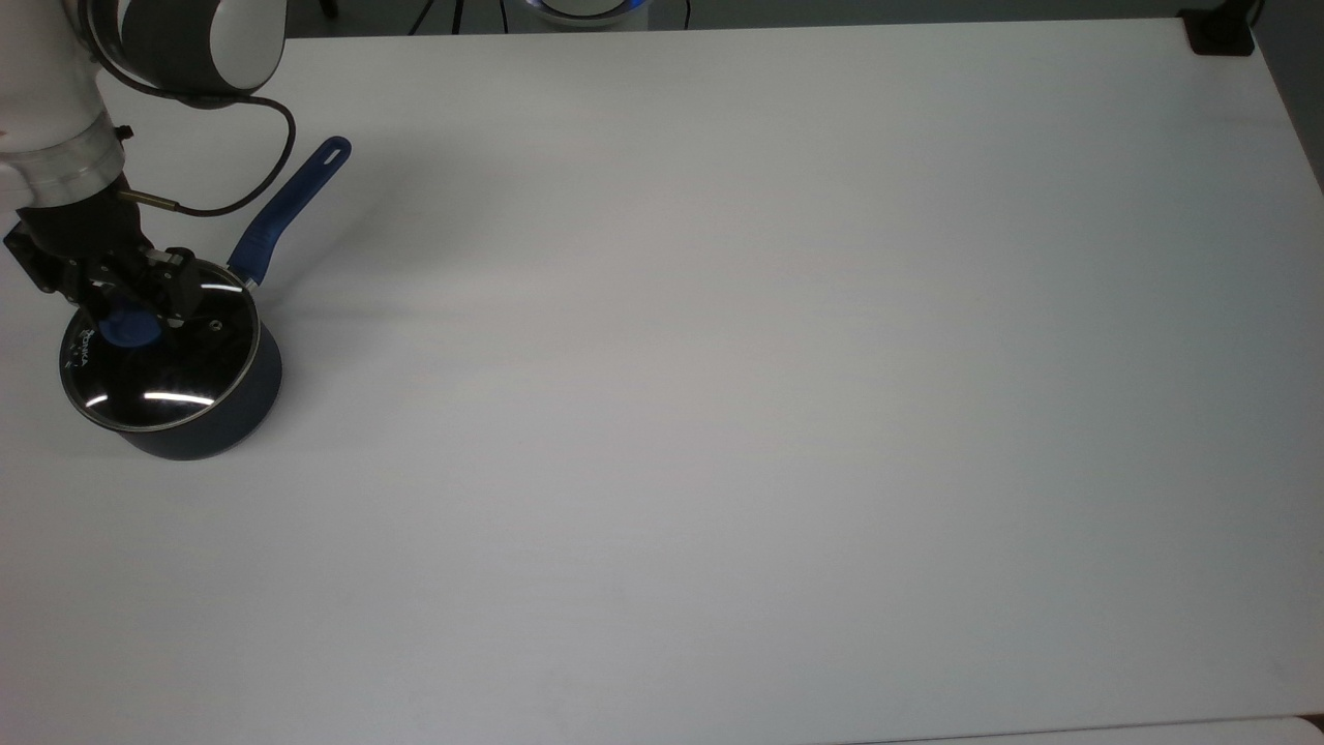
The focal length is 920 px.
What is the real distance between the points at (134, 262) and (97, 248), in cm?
3.3
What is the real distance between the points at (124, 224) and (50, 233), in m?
0.047
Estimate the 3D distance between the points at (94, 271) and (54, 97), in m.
0.178
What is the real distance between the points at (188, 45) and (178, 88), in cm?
3.4
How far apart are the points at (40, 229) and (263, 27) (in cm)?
22.4
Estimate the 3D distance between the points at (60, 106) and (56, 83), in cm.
1.6
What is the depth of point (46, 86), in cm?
56.9
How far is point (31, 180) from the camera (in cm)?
60.5
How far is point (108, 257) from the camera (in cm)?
70.1
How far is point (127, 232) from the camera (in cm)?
68.4
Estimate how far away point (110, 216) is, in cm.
66.2
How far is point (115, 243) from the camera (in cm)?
67.8
